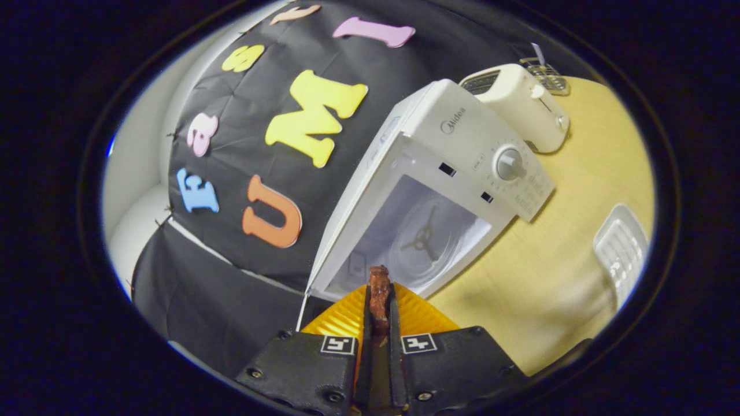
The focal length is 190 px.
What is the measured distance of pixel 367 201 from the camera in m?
0.206

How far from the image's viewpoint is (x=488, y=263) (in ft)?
0.914

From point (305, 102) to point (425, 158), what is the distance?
61.2 cm

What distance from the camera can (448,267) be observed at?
0.323 meters

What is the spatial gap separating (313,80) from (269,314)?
3.518 ft

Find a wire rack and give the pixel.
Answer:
(536, 66)

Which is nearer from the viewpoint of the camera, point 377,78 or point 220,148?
point 377,78

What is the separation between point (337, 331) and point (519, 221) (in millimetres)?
315

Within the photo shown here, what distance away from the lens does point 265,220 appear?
0.723 m

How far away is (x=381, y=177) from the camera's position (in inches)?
7.52

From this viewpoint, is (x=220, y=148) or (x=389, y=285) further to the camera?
(x=220, y=148)

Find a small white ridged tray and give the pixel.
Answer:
[621,248]

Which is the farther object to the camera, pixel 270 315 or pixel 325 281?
pixel 270 315

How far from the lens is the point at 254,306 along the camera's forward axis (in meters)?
0.580

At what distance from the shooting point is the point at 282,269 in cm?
82.9

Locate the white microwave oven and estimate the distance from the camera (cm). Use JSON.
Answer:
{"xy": [462, 129], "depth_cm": 14.8}

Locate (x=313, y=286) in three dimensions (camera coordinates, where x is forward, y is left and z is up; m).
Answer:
(0.290, 0.103, -0.145)

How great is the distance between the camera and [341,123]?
22.73 inches

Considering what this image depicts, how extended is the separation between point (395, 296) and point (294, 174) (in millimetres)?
679

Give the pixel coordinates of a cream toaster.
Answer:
(521,99)

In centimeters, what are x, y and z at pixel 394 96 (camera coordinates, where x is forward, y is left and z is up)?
(51.3, -7.6, 45.3)
